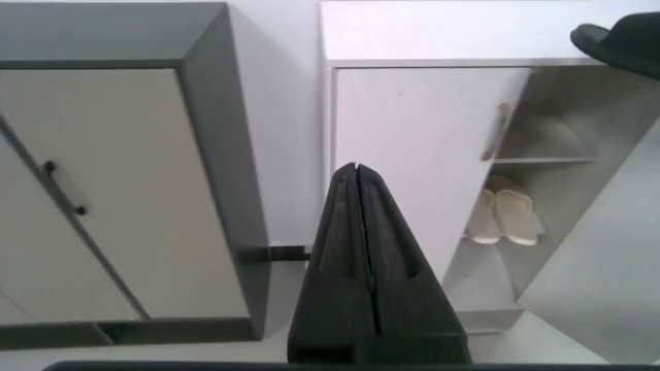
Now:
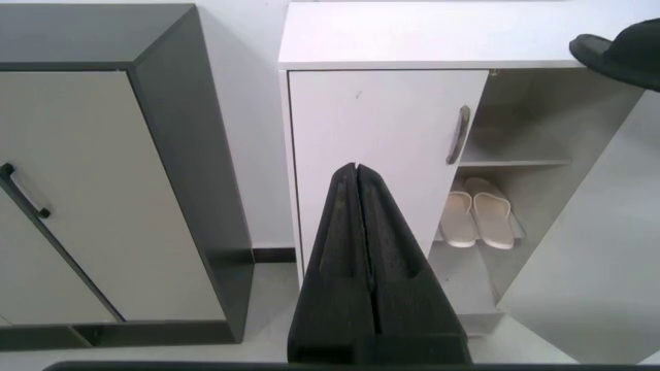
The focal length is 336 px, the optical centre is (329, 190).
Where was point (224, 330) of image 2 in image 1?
[246, 327]
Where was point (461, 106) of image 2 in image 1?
[499, 103]
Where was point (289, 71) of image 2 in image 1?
[337, 69]
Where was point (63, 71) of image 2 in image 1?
[112, 69]
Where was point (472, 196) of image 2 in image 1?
[495, 193]
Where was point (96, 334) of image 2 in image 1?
[118, 332]
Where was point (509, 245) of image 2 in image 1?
[534, 241]
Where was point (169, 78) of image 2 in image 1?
[208, 77]
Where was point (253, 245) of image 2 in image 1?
[270, 243]
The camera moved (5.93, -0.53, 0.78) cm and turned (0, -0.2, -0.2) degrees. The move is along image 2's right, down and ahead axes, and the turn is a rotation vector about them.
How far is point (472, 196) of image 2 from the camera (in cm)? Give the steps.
Match in image 1: (495, 193)
Lens distortion: small
With the camera's turn undone = (495, 193) rotated by (0, 0.2, 0.2) degrees = (496, 194)
Parallax in x = 496 − 472 = 24 px
Pixels from centre = 496 − 329 = 167 px
Depth = (focal length × move right − pixels from centre × move ahead) ÷ parallax = (336 × 5.93 − 167 × 0.78) ÷ 24 = (1992.48 − 130.26) ÷ 24 = 1862.22 ÷ 24 = 77.6 cm
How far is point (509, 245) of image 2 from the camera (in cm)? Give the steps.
Match in image 1: (534, 241)
Lens distortion: small
With the camera's turn undone = (534, 241) rotated by (0, 0.2, 0.2) degrees = (535, 242)
Parallax in x = 535 − 509 = 26 px
Pixels from centre = 535 − 329 = 206 px
Depth = (focal length × move right − pixels from centre × move ahead) ÷ parallax = (336 × 5.93 − 206 × 0.78) ÷ 26 = (1992.48 − 160.68) ÷ 26 = 1831.8 ÷ 26 = 70.5 cm
